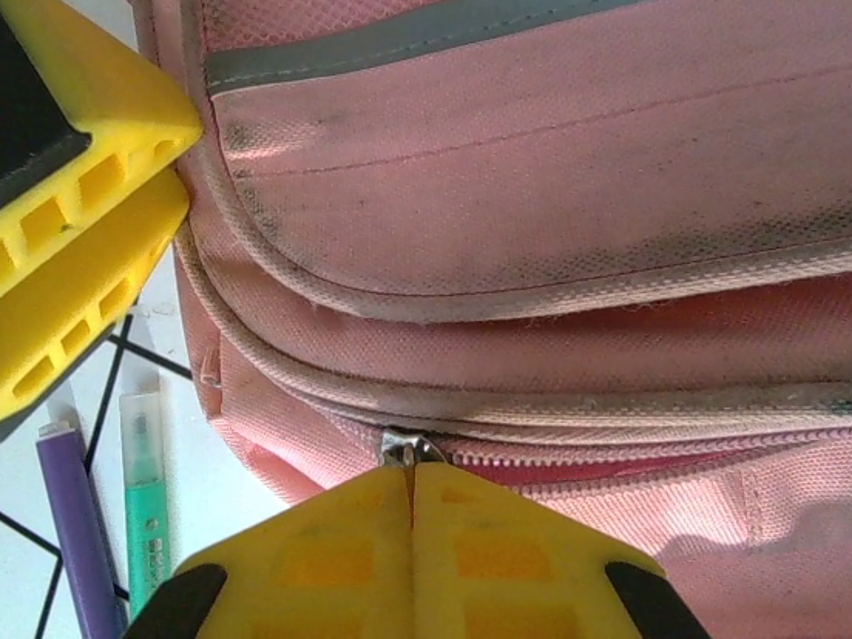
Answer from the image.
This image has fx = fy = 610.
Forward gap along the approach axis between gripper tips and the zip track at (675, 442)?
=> Projected onto the approach axis, the distance from the fingertips to the zip track at (675, 442) comes to 1.9 centimeters.
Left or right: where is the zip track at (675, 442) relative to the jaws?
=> Relative to my fingers, the zip track at (675, 442) is on my right.
